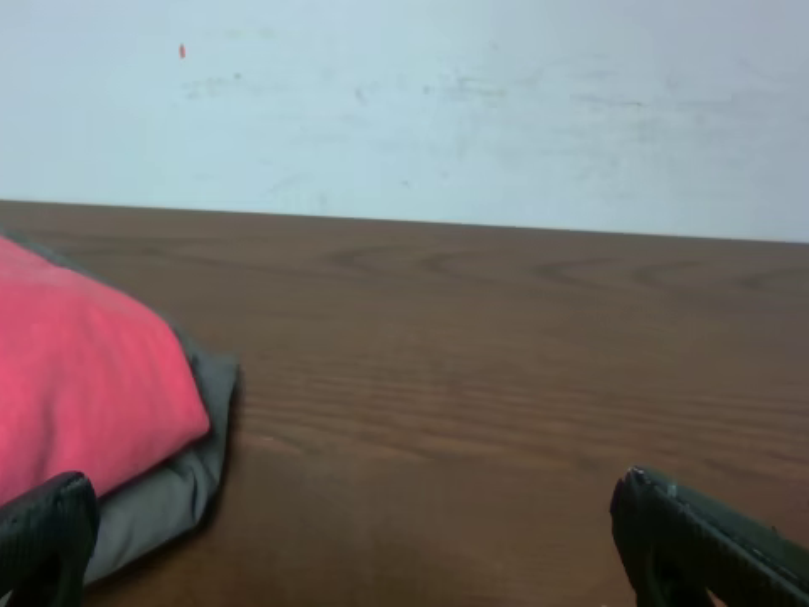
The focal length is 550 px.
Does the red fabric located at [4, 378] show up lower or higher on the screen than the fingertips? higher
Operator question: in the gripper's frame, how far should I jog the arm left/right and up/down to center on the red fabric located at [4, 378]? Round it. left by 13 cm, then down by 4 cm
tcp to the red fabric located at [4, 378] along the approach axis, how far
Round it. 9 cm
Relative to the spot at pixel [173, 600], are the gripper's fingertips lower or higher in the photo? higher
